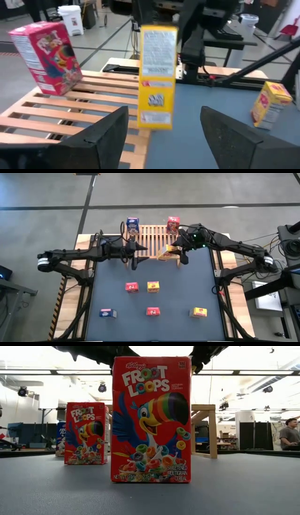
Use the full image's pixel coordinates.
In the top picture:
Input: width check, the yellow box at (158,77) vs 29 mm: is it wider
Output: Yes
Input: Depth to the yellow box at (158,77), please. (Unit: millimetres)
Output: ~174 mm
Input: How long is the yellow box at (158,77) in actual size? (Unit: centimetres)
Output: ~12.0 cm
